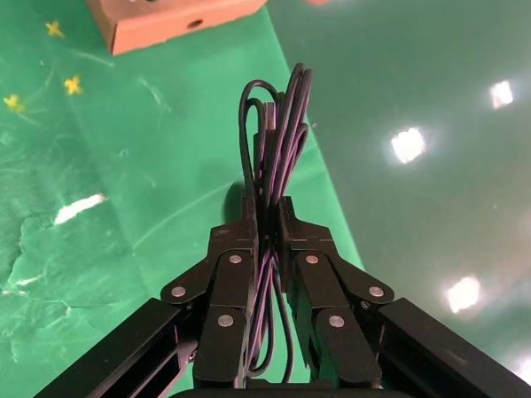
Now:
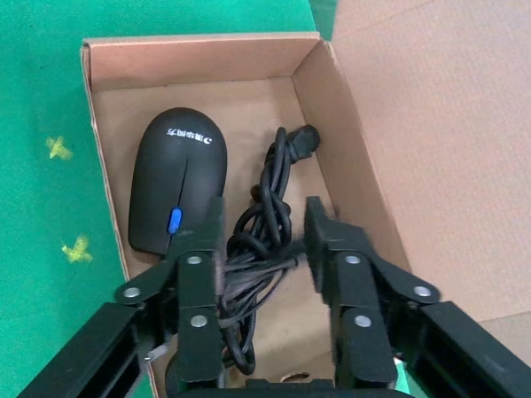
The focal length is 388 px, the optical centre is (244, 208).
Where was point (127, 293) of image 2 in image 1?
on the gripper
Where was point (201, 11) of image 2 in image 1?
out of view
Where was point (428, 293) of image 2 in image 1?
on the gripper
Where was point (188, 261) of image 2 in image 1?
on the gripper
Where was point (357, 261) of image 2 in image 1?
on the gripper
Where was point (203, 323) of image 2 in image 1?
on the gripper
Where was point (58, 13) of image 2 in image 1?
out of view
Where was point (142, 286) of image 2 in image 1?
on the gripper
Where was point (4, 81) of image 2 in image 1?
out of view
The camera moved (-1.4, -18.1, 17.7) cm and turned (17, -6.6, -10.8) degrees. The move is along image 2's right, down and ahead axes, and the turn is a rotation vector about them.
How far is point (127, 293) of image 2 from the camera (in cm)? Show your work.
In image 1: it moves with the camera, so can't triangulate
Depth ≈ 9.6 cm
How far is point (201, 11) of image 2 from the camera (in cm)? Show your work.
In image 1: out of view, so can't triangulate
Depth ≈ 31.8 cm
